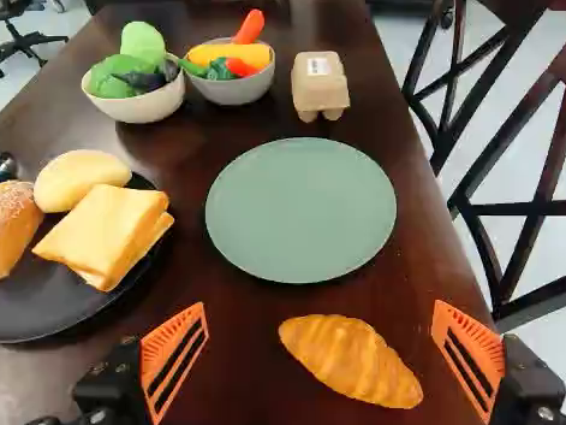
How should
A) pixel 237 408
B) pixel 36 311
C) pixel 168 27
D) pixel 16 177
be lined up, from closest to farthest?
pixel 237 408
pixel 36 311
pixel 16 177
pixel 168 27

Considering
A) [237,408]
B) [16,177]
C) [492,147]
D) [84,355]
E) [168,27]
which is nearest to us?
[237,408]

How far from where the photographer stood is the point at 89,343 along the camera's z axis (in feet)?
1.033

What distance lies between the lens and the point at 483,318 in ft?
0.908

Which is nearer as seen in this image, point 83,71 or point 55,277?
point 55,277

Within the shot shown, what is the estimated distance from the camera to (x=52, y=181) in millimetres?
391

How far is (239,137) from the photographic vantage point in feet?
1.699

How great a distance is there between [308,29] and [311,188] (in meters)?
0.567

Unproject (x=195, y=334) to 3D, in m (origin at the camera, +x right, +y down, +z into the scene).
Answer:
(-0.050, 0.071, 0.167)

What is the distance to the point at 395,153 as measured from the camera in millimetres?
456

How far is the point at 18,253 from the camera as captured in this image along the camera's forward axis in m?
0.381

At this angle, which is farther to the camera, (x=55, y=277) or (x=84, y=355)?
(x=55, y=277)

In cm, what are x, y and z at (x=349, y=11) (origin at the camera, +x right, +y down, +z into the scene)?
(18.9, -56.2, 84.1)

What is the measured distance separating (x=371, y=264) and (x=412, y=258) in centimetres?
5.2

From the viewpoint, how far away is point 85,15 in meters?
3.086

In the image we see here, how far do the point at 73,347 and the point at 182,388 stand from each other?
0.424ft

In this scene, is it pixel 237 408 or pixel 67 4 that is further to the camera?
pixel 67 4

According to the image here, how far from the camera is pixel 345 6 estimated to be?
0.864m

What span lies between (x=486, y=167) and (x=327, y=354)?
596mm

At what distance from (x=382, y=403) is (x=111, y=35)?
3.212 ft

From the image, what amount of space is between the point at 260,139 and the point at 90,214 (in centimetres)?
26.9

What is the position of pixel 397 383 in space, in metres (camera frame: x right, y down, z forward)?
(0.098, 0.147, 0.225)

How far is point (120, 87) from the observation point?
1.584ft
